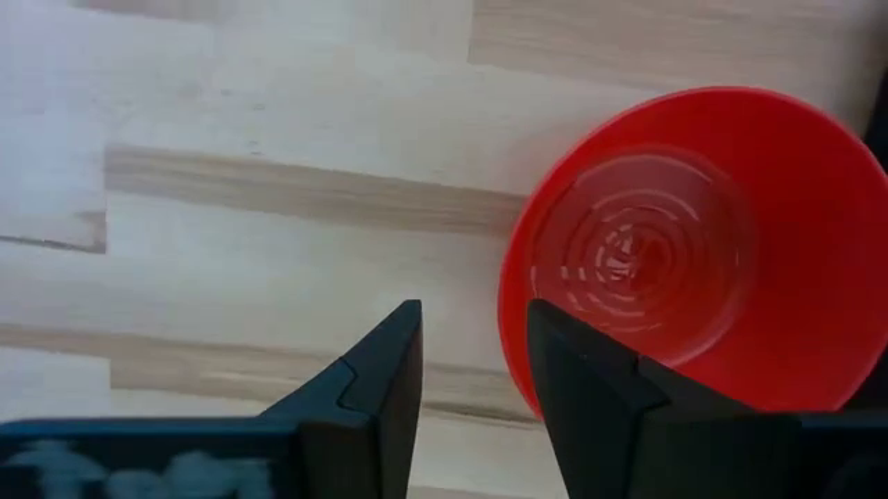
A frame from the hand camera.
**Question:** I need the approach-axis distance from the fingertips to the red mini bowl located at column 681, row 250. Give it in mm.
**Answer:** 67

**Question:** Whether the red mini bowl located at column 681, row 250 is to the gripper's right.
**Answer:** yes

